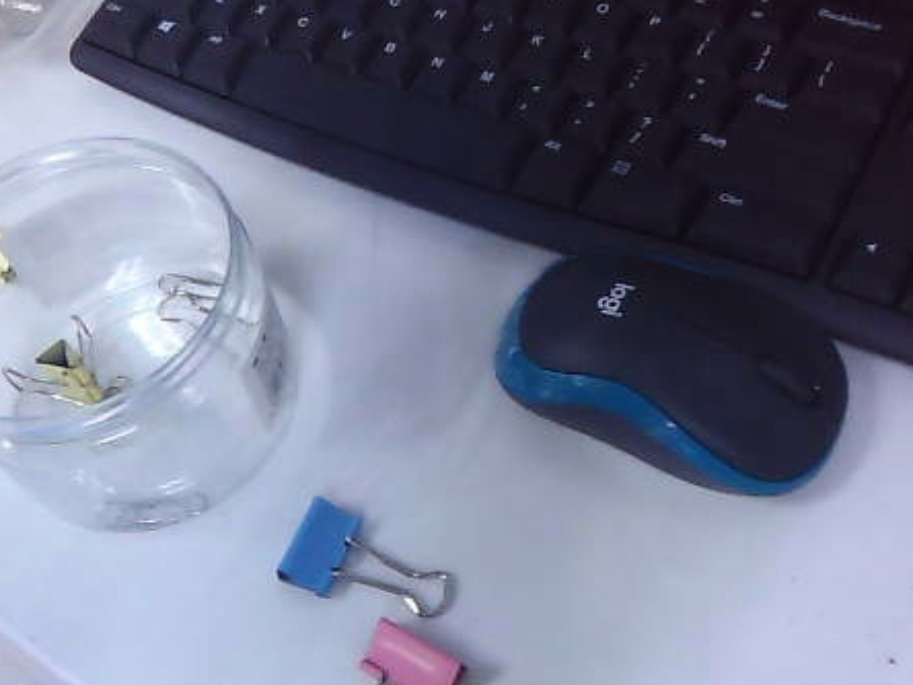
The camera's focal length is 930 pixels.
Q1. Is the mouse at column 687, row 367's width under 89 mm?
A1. Yes.

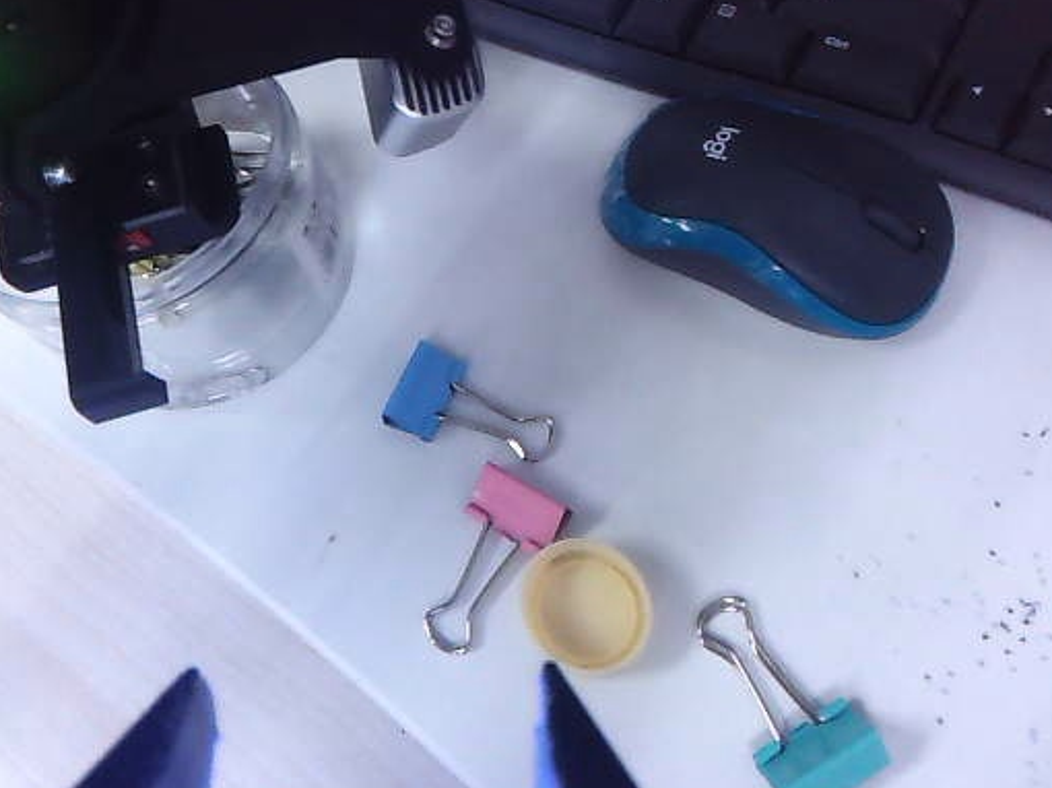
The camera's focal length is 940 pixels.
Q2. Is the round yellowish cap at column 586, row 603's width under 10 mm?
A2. No.

